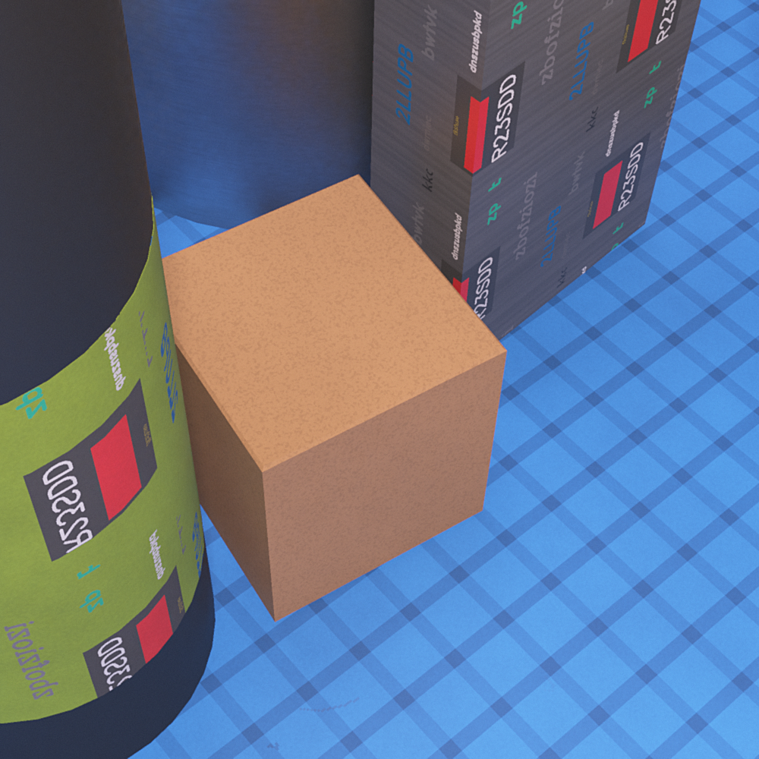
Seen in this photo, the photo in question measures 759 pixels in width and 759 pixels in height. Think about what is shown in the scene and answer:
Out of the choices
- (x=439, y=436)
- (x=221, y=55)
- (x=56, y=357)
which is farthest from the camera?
(x=221, y=55)

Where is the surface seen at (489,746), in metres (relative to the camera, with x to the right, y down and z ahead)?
(0.028, 0.093, 0.361)

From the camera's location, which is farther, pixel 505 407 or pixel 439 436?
pixel 505 407

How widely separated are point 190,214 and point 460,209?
4.87 inches

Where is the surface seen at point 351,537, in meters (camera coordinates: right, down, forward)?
(-0.007, 0.041, 0.368)

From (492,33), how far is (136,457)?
5.09 inches

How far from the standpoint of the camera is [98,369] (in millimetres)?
245

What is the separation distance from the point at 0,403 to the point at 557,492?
0.691 ft

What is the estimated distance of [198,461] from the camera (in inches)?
14.85

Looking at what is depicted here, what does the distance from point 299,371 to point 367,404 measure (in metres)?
0.019

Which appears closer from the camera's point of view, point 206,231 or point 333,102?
point 333,102

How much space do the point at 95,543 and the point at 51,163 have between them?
9.7 centimetres

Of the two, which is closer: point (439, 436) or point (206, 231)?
point (439, 436)

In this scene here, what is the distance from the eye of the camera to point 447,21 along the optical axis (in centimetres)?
33.0

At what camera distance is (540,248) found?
418 mm

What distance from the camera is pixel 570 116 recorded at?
0.379 metres

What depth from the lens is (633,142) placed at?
42.0 cm

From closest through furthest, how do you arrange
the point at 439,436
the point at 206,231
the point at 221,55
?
the point at 439,436 → the point at 221,55 → the point at 206,231

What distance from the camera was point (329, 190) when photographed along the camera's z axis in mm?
371

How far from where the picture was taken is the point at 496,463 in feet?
1.351

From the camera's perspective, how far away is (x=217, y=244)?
1.177 feet

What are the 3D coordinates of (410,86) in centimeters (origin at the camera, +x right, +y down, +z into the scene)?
(0.8, -7.4, 35.6)

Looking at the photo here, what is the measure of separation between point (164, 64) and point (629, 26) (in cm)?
13.4
